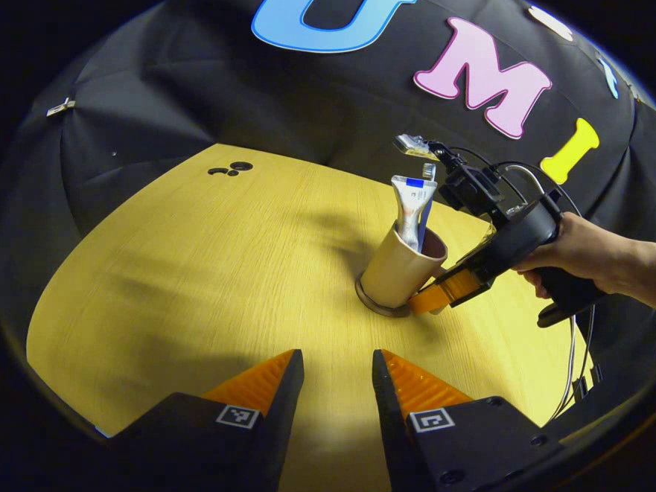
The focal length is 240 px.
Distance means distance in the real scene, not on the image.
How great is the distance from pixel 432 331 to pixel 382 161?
0.477 m

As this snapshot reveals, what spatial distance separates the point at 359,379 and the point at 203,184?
1.437 ft

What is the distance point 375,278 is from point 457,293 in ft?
0.321

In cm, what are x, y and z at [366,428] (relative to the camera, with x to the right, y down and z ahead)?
(3.3, 19.7, 16.1)

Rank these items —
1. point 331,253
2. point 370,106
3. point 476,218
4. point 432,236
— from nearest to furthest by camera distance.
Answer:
1. point 432,236
2. point 331,253
3. point 370,106
4. point 476,218

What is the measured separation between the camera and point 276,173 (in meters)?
0.507

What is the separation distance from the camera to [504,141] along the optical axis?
44.5cm

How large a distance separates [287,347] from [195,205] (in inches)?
11.55

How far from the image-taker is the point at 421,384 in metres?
0.096

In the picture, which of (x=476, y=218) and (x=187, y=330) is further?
(x=476, y=218)

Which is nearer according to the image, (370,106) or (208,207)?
(208,207)

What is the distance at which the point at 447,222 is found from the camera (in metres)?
0.567

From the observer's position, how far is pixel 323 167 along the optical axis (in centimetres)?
60.3

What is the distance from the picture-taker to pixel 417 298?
26.8 cm

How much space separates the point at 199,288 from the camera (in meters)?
0.240

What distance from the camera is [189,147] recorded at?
0.511m

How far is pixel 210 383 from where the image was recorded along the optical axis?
6.39 inches

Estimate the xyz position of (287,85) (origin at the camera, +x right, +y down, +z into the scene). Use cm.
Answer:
(-9.7, -40.4, 41.5)

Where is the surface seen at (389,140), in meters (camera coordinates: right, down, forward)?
(0.146, -0.293, 0.514)

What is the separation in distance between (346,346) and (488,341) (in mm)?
236

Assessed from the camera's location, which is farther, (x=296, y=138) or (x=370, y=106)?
(x=296, y=138)

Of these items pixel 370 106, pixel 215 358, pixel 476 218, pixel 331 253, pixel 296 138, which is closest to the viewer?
pixel 215 358

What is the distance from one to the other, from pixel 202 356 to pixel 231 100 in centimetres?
58.5
